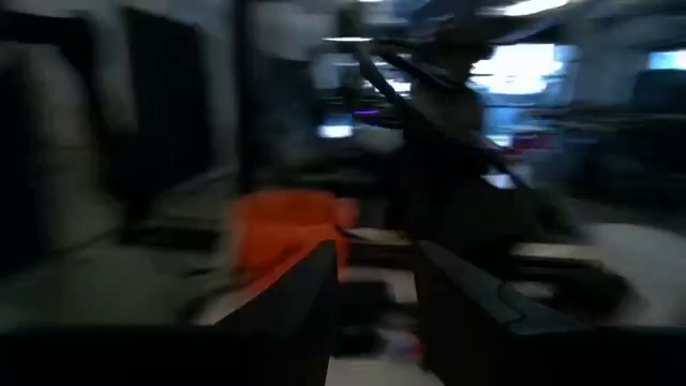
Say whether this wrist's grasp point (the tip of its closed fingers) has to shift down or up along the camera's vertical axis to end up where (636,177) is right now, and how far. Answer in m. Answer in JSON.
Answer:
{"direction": "up", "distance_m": 0.194}

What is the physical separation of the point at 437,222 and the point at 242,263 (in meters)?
0.354

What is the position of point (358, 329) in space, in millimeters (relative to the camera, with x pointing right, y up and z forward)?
(8, -87, 224)

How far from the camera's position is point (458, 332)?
0.075 metres

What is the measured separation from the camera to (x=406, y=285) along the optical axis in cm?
57.2

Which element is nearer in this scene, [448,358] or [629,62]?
[448,358]

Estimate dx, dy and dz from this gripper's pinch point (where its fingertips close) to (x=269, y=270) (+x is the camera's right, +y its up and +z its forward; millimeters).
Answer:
(-119, -89, 387)

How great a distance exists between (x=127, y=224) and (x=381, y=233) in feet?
1.708

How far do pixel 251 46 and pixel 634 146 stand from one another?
4141mm

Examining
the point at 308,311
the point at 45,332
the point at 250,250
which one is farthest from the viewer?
the point at 250,250

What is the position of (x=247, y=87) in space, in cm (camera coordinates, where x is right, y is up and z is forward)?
(-16.7, 18.2, 58.8)

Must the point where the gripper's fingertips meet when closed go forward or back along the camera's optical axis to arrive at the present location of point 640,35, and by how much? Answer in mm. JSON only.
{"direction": "forward", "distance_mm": 3165}

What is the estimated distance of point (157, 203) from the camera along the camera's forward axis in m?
0.768

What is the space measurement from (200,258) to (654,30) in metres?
4.403

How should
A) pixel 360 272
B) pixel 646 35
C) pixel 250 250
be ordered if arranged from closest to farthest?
pixel 250 250 → pixel 360 272 → pixel 646 35

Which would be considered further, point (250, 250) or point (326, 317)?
point (250, 250)

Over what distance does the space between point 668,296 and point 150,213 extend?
922mm

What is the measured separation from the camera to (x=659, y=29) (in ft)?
10.588

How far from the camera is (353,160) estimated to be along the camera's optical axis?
49.92 inches

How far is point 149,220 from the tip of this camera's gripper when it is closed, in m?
0.749

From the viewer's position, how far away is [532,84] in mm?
3574

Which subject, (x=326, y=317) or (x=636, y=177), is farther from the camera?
(x=636, y=177)

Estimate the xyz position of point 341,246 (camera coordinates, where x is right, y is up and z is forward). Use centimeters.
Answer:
(-0.7, -8.0, 54.8)

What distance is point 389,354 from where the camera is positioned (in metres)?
0.424

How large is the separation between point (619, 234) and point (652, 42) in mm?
3942

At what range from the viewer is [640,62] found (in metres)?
3.308

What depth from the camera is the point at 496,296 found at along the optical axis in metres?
0.069
